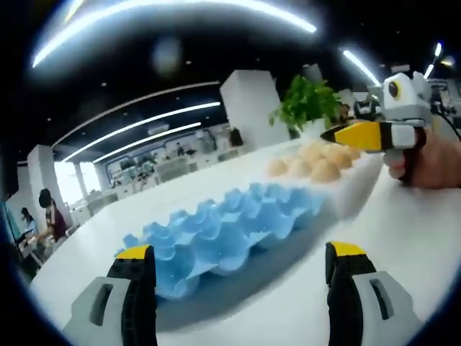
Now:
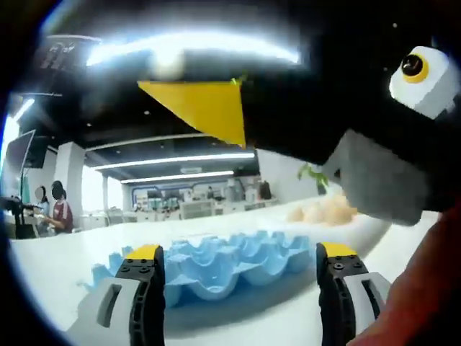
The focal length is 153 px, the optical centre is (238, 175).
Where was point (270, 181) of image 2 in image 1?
[240, 127]
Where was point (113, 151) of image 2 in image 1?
[78, 134]
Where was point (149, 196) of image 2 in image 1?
[123, 167]
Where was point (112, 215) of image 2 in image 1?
[92, 200]
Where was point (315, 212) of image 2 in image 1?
[300, 164]
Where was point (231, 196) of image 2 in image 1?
[202, 147]
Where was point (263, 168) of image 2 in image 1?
[230, 115]
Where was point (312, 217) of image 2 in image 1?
[298, 170]
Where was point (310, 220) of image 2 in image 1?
[297, 174]
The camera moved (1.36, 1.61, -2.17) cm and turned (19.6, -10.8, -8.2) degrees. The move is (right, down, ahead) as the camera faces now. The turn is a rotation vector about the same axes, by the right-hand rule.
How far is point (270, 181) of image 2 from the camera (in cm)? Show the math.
Match in image 1: (240, 127)
Lens distortion: small
Without the rotation = (240, 127) rotated by (-19.6, 10.8, 8.2) degrees = (272, 183)
Shift in x = 272 − 270 = 2 px, too small to triangulate
Estimated depth ≈ 383.4 cm
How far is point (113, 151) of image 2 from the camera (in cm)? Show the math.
Match in image 1: (78, 134)
Lens distortion: too large to triangulate
Estimated depth ≈ 341.3 cm
